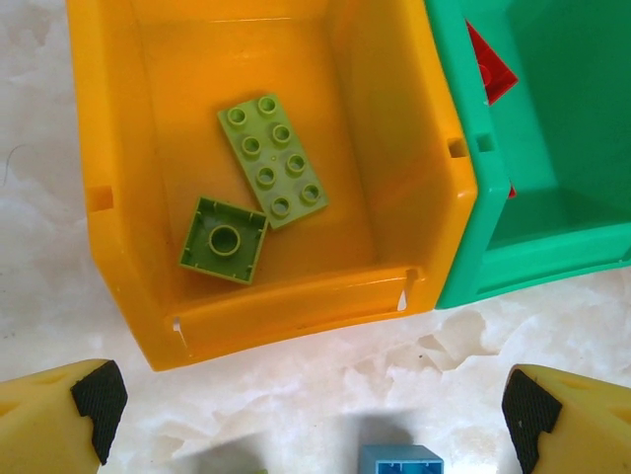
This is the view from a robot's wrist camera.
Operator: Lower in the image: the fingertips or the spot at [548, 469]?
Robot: the spot at [548, 469]
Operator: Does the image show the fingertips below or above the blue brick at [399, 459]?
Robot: above
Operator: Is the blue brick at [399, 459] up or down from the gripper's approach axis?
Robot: down
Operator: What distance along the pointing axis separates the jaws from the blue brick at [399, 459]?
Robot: 3.8 centimeters
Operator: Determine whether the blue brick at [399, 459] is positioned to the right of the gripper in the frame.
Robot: yes
